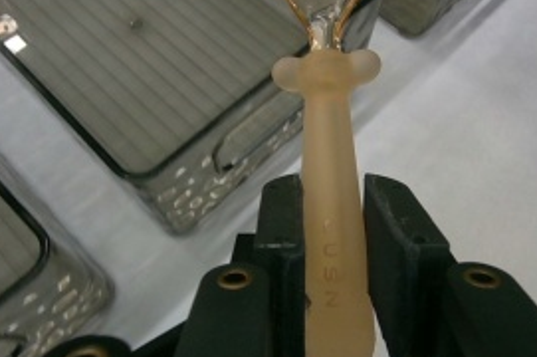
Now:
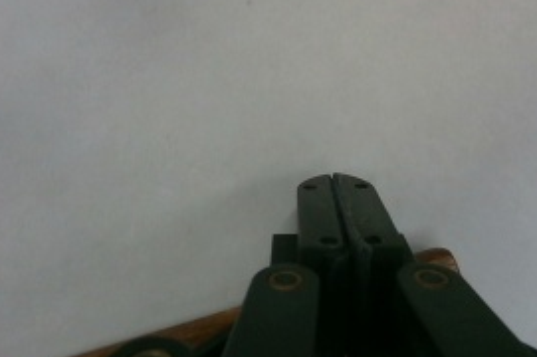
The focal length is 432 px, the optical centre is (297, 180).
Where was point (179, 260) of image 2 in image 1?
out of view
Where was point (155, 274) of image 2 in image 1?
out of view
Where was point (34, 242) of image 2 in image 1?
out of view
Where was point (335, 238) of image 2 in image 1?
on the gripper
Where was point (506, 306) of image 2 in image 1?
out of view
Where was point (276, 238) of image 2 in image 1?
on the gripper
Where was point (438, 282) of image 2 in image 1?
on the gripper
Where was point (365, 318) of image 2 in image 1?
on the gripper
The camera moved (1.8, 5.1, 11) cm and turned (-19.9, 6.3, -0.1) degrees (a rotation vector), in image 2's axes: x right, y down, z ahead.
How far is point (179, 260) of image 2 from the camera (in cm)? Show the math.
In image 1: out of view, so can't triangulate
Depth ≈ 10.6 cm
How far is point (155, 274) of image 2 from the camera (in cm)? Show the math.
In image 1: out of view, so can't triangulate
Depth ≈ 10.5 cm
